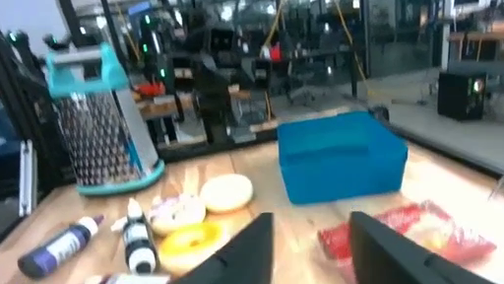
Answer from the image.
left/right shift for the small bottle near (40, 261) (centimeters; use signs: + is right):
-30.5
end effector approach distance the small bottle near (40, 261) (centimeters):
22.0
